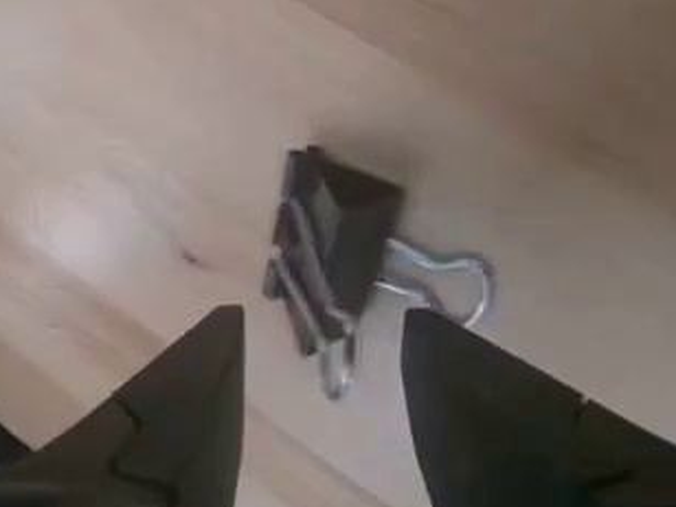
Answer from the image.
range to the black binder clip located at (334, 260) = 13 cm
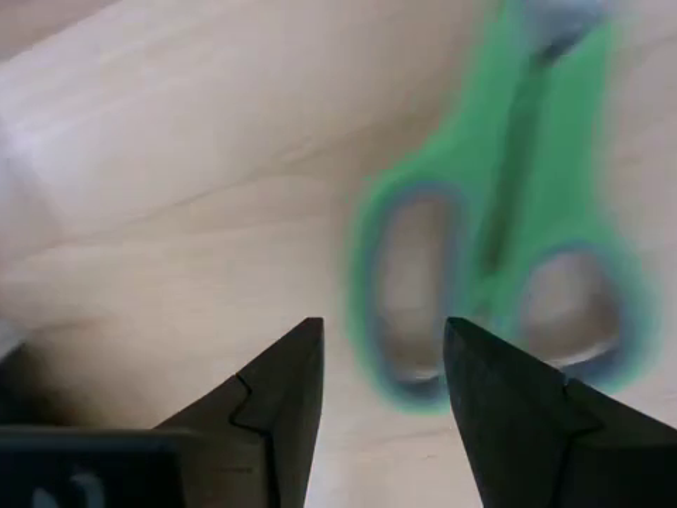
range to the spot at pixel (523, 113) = 10 cm
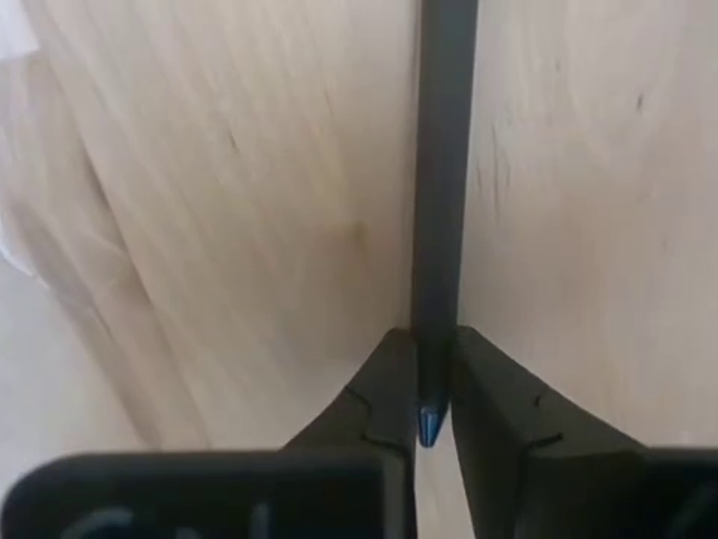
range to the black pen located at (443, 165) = 8 cm
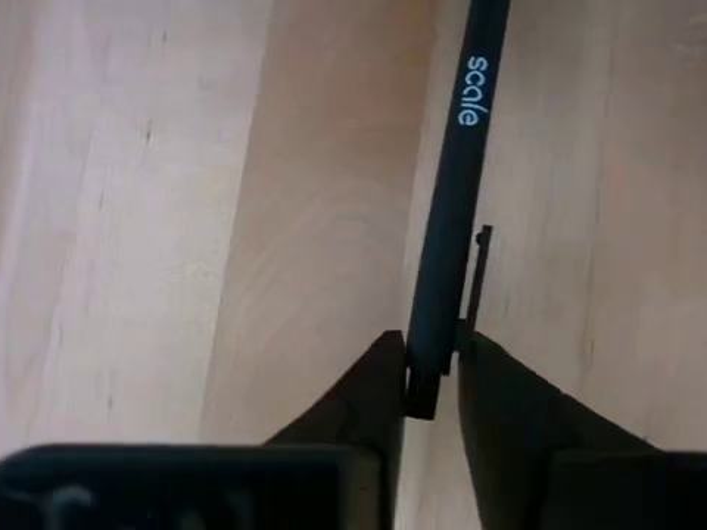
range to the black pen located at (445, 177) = 10 cm
